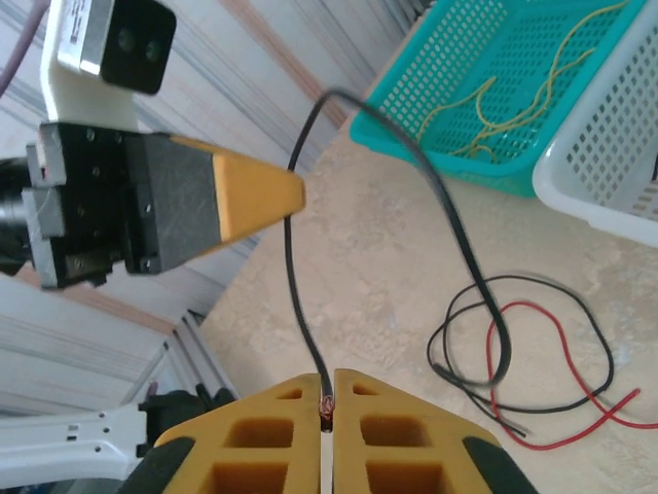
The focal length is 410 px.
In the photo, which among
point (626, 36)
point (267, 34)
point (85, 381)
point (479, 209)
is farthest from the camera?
point (85, 381)

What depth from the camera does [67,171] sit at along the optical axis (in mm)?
155

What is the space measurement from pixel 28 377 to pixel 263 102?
0.605m

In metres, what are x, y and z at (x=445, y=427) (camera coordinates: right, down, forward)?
(0.020, 0.030, 0.067)

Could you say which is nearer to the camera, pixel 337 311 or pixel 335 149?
pixel 337 311

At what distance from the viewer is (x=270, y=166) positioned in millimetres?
174

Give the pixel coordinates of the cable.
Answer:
[458, 231]

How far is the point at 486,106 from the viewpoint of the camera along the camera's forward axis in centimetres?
53.7

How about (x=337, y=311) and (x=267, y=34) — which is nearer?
(x=337, y=311)

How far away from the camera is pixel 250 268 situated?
2.331ft

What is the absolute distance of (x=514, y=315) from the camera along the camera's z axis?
1.308ft

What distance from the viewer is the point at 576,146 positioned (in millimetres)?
341

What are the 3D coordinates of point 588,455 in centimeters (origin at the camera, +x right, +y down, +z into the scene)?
(20.6, 16.5, 31.5)

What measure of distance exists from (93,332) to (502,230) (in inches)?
26.16

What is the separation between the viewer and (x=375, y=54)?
80.0 centimetres

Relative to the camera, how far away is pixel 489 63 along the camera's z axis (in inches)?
22.48

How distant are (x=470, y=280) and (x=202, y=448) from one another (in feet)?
1.383

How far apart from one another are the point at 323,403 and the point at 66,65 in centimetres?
17.8
